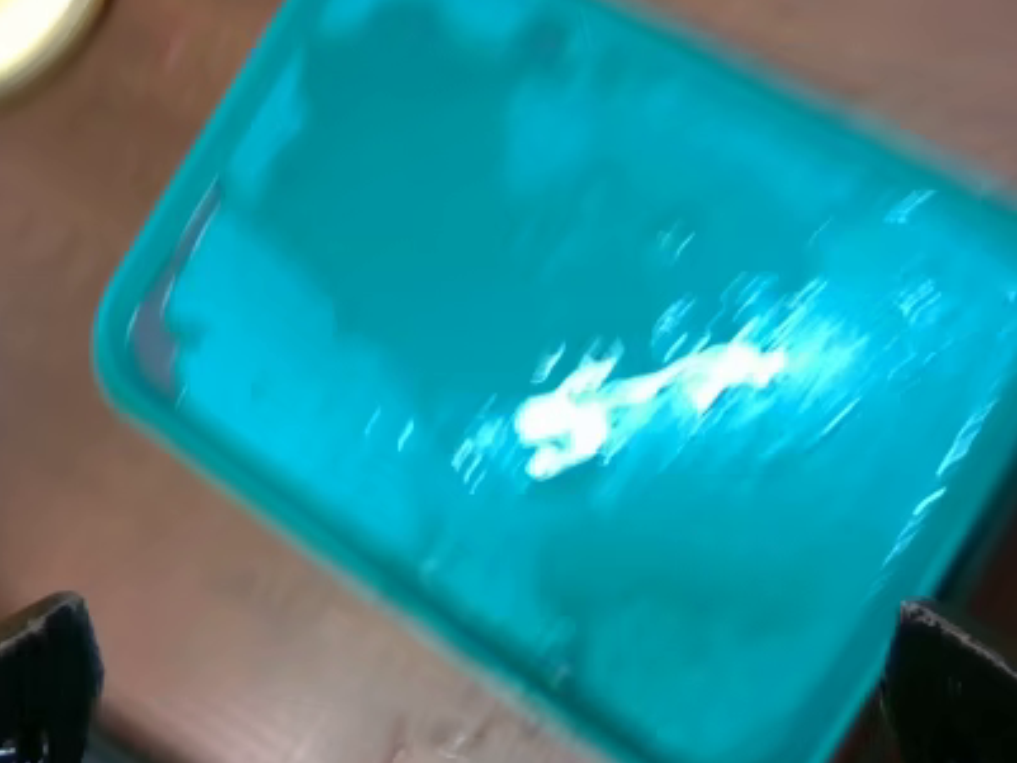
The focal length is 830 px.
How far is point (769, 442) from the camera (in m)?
0.373
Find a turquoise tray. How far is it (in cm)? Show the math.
Pixel: (609, 346)
Edge pixels: (222, 106), (948, 567)
Apparent span = √((948 - 222)² + (567 - 106)²) = 860 px
True span ≈ 41.4 cm
Depth = focal length × true span / apparent span = 830 × 41.4 / 860 = 40.0 cm
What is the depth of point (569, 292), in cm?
39.9
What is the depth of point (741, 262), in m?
0.387
